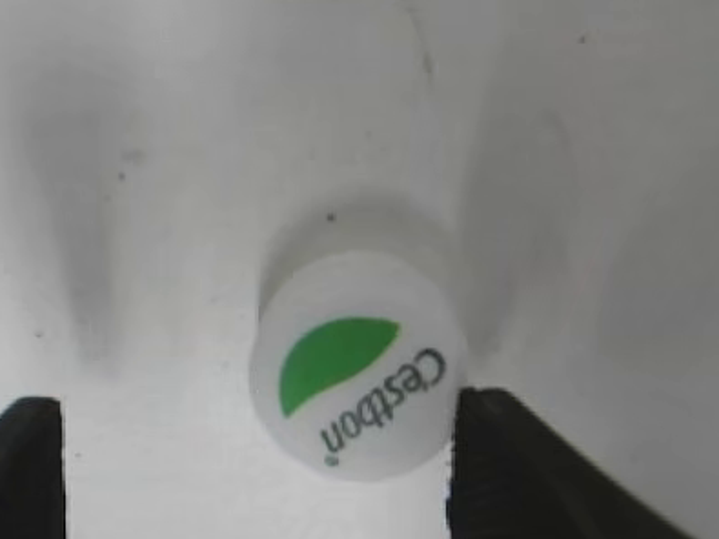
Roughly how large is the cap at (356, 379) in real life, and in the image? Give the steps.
Actual size ≈ 3.2 cm
Edges: (349, 477), (366, 252)
Size in pixels = √((366 - 349)² + (477 - 252)²) = 226 px
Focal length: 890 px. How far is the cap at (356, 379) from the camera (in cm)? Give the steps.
Distance from the camera = focal length · actual size / size in pixels = 890 · 3.2 / 226 = 12.6 cm
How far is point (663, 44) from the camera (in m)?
0.111
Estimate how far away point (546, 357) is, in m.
0.128
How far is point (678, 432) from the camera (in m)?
0.130
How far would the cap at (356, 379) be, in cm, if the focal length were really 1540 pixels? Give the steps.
Distance from the camera = focal length · actual size / size in pixels = 1540 · 3.2 / 226 = 21.8 cm
